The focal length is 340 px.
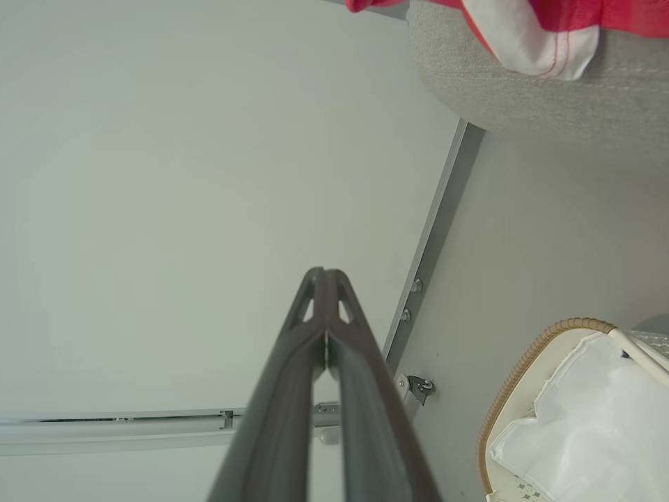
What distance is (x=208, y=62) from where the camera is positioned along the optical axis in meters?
0.54

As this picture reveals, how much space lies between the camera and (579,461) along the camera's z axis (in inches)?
16.87

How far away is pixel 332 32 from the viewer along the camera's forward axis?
1.834 ft

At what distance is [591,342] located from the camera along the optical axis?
1.261ft

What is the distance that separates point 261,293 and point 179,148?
34.8 centimetres

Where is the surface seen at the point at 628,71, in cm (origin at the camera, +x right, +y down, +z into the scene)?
(13.2, -8.1, 15.5)

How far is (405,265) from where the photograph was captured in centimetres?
81.9

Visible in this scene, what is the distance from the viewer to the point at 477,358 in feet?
2.31

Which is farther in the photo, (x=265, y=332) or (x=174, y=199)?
(x=265, y=332)

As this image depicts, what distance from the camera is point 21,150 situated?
51.8cm

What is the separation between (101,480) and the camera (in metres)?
0.69

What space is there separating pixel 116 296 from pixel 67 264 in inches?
4.32

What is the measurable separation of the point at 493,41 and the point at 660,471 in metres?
0.46

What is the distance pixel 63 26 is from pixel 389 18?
0.51m

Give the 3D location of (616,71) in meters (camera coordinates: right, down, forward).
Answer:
(0.131, -0.083, 0.160)

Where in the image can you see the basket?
(534, 352)

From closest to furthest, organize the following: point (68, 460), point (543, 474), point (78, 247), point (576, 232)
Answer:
point (543, 474) → point (576, 232) → point (78, 247) → point (68, 460)

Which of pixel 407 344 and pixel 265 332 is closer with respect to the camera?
pixel 265 332
